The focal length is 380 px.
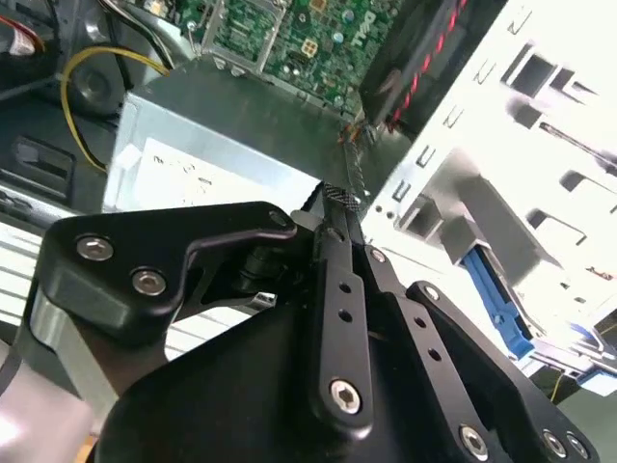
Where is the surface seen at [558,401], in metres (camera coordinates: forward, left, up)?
(1.837, -1.225, -0.836)

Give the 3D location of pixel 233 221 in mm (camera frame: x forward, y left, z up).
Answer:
(101, 19, 2)

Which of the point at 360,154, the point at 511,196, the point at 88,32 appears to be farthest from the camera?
the point at 511,196

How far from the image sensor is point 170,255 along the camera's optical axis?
0.261 ft

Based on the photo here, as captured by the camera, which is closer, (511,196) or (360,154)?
(360,154)

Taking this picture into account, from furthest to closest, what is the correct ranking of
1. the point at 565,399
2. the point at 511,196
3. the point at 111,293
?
the point at 565,399
the point at 511,196
the point at 111,293

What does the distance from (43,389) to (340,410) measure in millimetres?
471

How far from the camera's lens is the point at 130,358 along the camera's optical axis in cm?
6.6

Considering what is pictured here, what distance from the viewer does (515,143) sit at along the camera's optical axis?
1.151 ft

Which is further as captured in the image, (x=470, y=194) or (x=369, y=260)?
(x=470, y=194)

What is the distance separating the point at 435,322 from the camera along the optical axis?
0.107m

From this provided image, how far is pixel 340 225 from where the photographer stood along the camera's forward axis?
0.444 feet

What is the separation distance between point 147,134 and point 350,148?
0.141 metres

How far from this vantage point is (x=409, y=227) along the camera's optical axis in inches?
14.45

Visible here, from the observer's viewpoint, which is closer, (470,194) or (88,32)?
(88,32)

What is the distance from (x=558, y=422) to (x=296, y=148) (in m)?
0.190

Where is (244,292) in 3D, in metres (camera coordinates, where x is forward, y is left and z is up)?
(0.106, 0.017, -0.017)

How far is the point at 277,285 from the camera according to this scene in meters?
0.111

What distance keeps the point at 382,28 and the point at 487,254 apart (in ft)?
0.725

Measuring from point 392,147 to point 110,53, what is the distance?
248mm

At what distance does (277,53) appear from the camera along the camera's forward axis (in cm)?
30.7

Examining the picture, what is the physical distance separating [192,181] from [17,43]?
0.170 m

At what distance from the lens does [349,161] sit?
0.259 m
